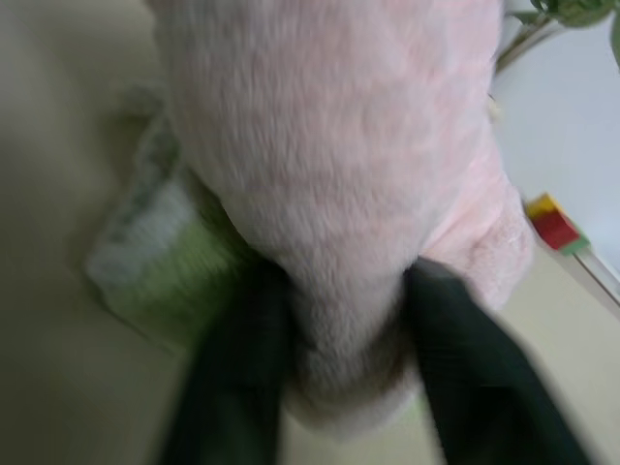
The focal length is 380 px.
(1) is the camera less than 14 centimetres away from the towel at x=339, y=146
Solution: yes
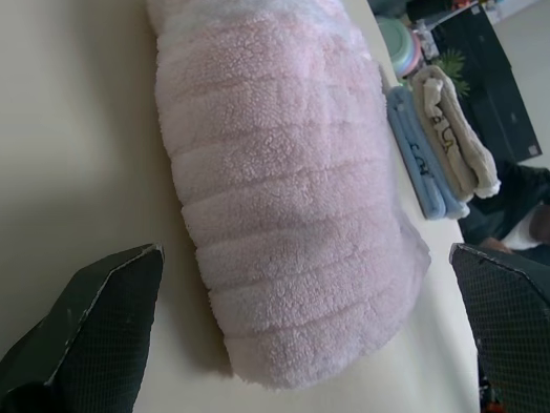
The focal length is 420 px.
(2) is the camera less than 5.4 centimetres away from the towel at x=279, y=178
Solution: no
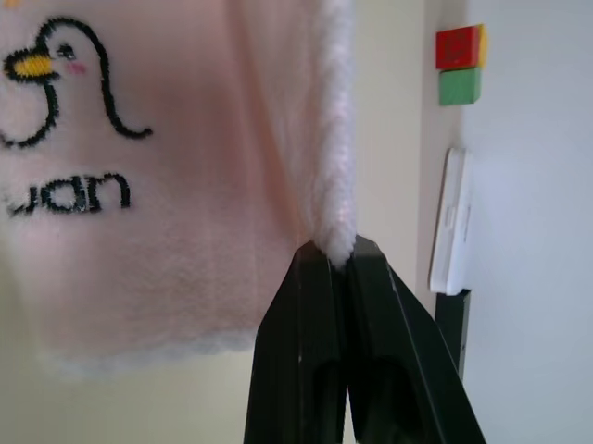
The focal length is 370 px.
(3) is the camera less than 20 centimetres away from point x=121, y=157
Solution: yes
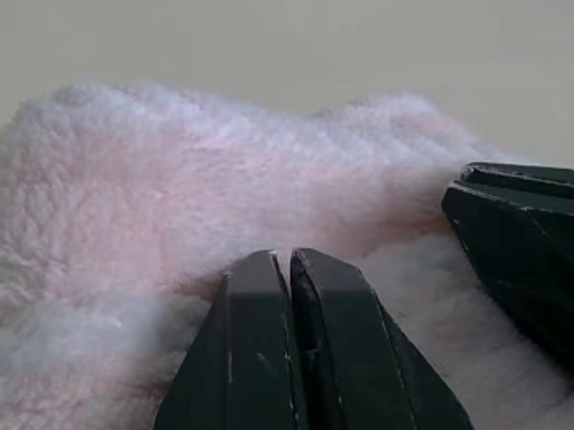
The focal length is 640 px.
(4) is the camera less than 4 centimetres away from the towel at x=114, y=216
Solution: no
